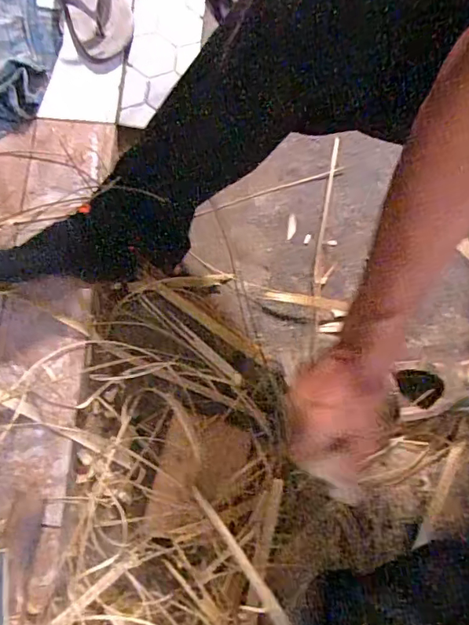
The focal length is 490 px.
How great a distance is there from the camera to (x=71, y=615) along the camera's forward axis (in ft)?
1.930

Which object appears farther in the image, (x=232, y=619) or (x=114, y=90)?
(x=114, y=90)

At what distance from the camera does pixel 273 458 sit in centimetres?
66.6

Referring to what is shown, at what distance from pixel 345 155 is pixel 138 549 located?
0.664 metres

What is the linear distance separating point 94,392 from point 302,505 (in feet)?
1.066

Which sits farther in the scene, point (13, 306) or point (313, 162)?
point (313, 162)

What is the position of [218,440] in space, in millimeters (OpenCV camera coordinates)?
(-26, 171, 658)

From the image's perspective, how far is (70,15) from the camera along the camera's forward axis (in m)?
0.732

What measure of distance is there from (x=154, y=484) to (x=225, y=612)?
0.179 m

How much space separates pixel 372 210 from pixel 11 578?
729 mm

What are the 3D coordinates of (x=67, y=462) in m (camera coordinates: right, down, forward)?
(-0.232, 0.207, 0.656)

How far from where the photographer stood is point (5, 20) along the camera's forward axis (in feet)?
2.425

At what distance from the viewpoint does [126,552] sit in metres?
0.634

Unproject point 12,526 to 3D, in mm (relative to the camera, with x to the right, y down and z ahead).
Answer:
(-282, 270, 593)

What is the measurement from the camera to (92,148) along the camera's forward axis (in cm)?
73.5

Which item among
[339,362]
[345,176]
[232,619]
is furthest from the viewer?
[345,176]

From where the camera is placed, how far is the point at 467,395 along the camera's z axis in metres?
0.709

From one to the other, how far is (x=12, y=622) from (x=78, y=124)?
27.32 inches

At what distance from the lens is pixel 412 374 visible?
2.381 feet

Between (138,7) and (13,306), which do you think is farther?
(138,7)

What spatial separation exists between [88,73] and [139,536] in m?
0.698

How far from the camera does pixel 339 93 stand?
1.706ft

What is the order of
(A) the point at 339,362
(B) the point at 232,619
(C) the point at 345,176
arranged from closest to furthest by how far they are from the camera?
(A) the point at 339,362
(B) the point at 232,619
(C) the point at 345,176
